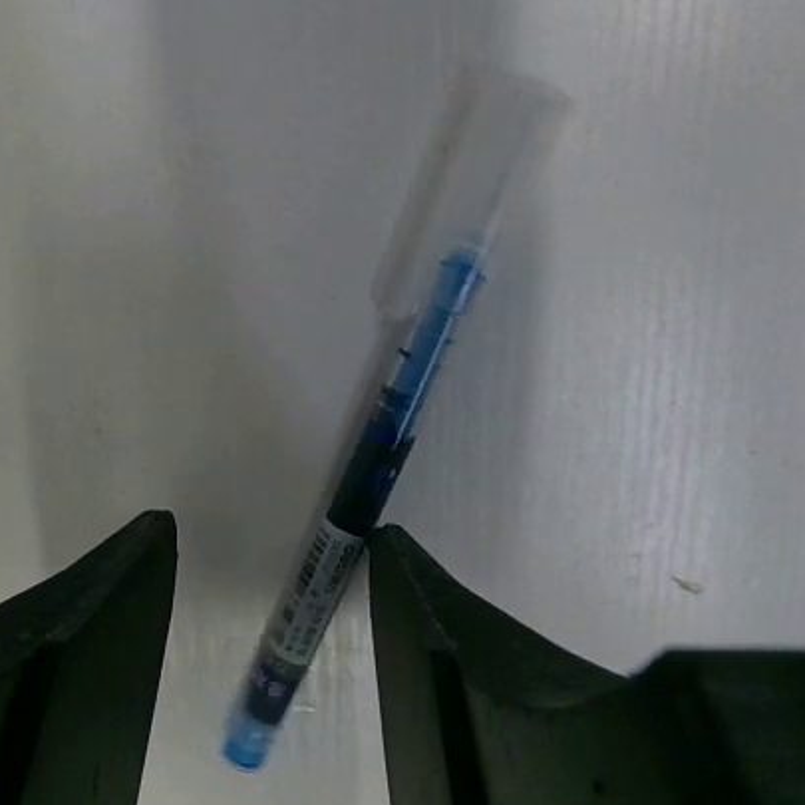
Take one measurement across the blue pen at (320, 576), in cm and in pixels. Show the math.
Real size ~ 12.1 cm
Endpoints: (232, 764), (483, 232)
Size in the image = sqrt((483 - 232)**2 + (764 - 232)**2) = 588 px
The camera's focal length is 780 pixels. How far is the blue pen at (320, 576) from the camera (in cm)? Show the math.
Depth = focal length * real size / size in the image = 780 * 12.1 / 588 = 16.1 cm
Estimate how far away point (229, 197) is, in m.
0.139
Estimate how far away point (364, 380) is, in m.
0.148
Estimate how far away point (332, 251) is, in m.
0.141
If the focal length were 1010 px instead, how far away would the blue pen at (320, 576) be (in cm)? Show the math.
Depth = focal length * real size / size in the image = 1010 * 12.1 / 588 = 20.8 cm
